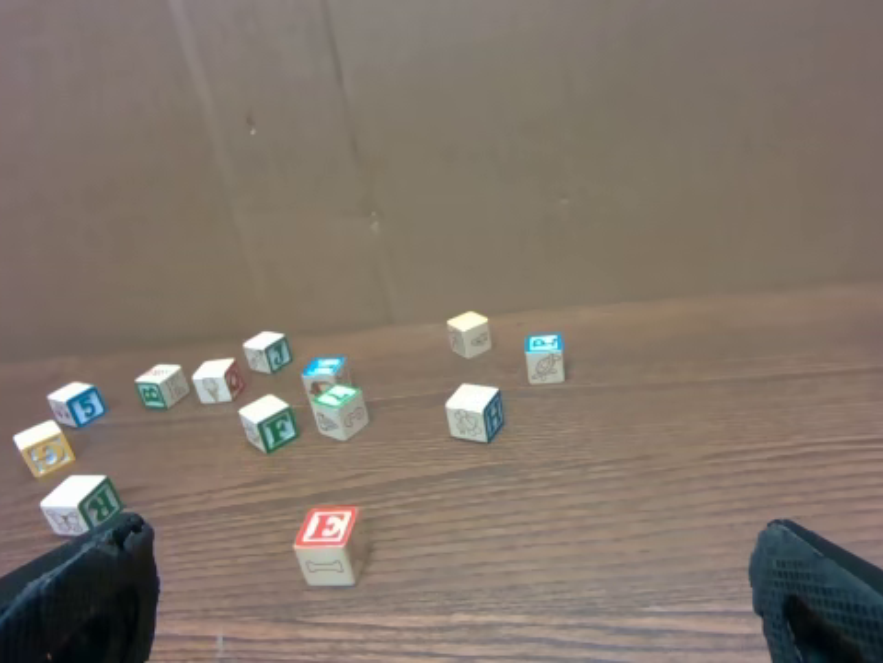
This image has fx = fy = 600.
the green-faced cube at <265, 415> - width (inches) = 1.4
